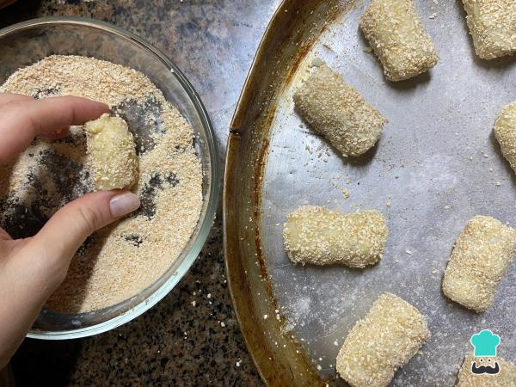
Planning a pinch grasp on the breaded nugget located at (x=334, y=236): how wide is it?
0.027 m, roughly.
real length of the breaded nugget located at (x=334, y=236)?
It's 0.054 m long.
